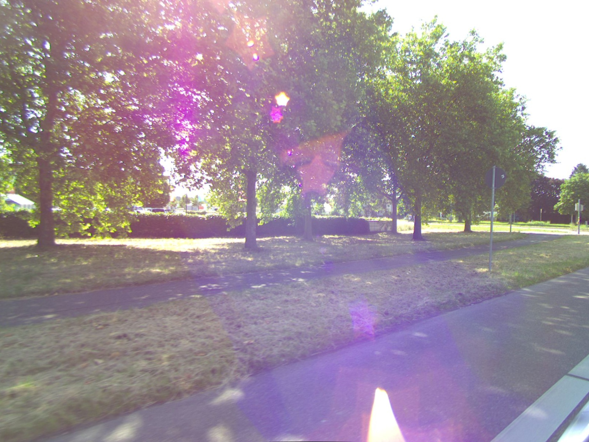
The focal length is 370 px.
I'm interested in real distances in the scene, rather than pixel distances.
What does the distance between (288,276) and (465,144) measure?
15.4 metres

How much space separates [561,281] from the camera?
28.7 ft

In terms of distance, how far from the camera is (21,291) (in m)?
7.51

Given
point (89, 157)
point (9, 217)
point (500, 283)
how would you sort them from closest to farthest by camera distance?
1. point (500, 283)
2. point (89, 157)
3. point (9, 217)

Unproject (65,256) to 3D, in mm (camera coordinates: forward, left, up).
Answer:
(13632, 8287, -1232)

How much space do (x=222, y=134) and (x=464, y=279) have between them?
7507mm

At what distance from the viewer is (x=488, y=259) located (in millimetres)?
12430

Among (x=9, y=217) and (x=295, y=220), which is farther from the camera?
(x=295, y=220)

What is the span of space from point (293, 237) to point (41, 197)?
1717 centimetres

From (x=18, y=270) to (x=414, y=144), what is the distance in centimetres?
2289

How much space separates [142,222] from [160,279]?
2025 cm

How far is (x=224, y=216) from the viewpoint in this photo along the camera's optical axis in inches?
1003

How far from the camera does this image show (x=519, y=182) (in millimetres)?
31508

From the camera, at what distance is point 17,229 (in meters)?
24.6

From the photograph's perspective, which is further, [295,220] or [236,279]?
[295,220]

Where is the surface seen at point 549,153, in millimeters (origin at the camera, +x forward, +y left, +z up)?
(33846, -24374, 6227)

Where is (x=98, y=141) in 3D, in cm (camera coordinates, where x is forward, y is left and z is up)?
(1104, 577, 226)

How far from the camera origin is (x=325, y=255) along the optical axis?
14.7m

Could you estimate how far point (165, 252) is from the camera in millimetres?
15931

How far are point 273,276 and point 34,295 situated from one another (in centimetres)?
515

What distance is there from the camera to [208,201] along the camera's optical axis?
2463 cm

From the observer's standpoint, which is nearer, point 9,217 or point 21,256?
point 21,256

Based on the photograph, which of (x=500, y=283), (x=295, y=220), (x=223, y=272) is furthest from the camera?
(x=295, y=220)
